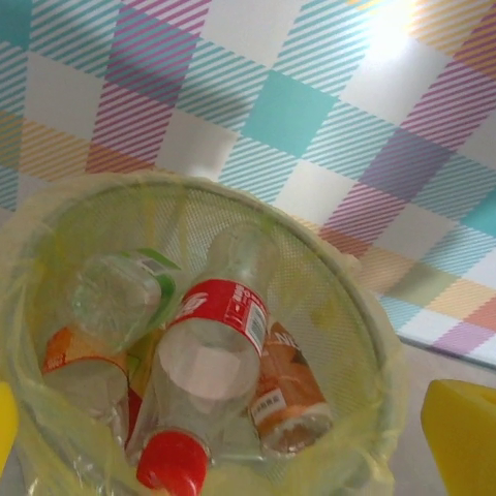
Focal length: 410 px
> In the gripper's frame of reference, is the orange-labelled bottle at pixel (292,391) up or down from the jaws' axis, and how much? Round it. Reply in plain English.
It's 14 cm down in the gripper's frame.
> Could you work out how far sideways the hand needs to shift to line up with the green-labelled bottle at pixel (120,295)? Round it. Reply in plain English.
From here, 6 cm to the left.
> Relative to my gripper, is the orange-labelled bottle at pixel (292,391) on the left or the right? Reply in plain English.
The orange-labelled bottle at pixel (292,391)? right.
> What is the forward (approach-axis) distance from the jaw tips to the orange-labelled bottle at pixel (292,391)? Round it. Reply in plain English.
Close to 14 cm.
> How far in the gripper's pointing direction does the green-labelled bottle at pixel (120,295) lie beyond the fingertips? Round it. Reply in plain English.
Estimated 16 cm.
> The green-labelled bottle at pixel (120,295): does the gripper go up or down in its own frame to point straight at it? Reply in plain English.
Shift down.
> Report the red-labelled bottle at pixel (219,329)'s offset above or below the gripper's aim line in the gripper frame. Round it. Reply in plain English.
You'd move 7 cm down.
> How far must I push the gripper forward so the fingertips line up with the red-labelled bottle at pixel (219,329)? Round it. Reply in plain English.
Around 12 cm to go.
